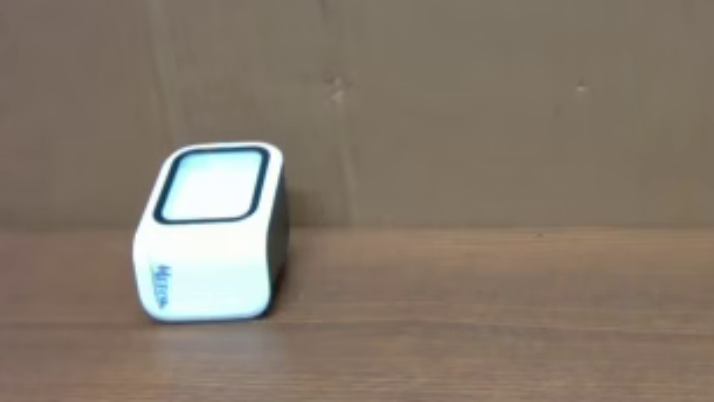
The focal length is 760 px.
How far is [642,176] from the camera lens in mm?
580

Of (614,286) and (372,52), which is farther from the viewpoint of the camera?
(372,52)

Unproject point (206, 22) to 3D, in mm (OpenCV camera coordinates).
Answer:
(-114, -138, 627)

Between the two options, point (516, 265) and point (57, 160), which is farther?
point (57, 160)

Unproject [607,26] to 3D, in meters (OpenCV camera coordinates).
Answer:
(0.186, -0.128, 0.549)

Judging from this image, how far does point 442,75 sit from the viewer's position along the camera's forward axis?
1.948 ft

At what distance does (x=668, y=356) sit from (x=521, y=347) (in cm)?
8.8

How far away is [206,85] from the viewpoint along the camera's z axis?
0.646m

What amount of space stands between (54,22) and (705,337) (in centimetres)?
55.3

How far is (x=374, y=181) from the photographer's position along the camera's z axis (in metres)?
0.640

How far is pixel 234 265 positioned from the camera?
0.509 meters

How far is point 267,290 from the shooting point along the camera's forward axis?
51.4 centimetres

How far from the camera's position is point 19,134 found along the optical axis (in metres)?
0.708

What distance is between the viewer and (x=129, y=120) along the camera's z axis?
676 mm

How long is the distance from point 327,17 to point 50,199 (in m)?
0.315

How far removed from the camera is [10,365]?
1.657 feet

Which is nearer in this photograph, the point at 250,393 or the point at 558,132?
the point at 250,393

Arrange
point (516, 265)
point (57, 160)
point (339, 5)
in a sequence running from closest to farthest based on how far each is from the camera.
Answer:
point (516, 265), point (339, 5), point (57, 160)

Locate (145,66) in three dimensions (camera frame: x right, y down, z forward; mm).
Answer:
(-167, -107, 654)

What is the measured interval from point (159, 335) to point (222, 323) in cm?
4.1

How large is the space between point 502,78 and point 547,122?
49 millimetres

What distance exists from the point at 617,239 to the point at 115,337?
373mm

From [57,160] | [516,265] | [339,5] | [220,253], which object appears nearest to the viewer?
[220,253]
